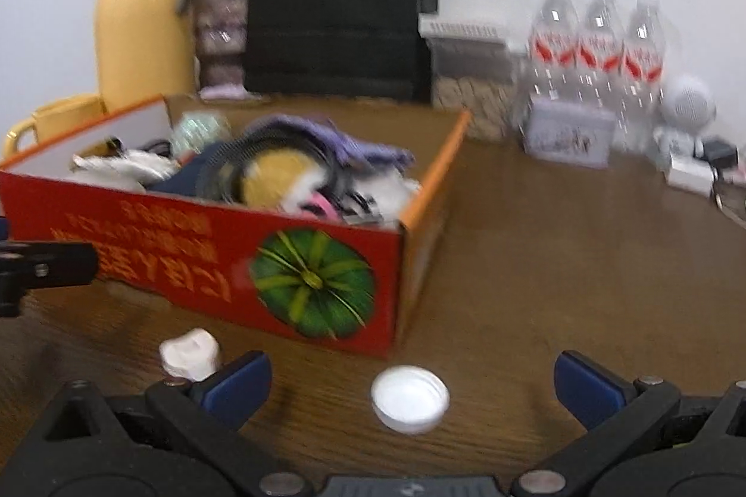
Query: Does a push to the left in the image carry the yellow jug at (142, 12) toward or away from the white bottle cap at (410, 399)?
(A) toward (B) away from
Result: B
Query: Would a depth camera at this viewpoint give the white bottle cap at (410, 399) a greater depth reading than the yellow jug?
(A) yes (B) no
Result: B
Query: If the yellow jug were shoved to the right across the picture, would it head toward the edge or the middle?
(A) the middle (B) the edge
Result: A
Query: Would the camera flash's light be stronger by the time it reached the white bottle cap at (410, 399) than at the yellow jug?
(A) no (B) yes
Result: B
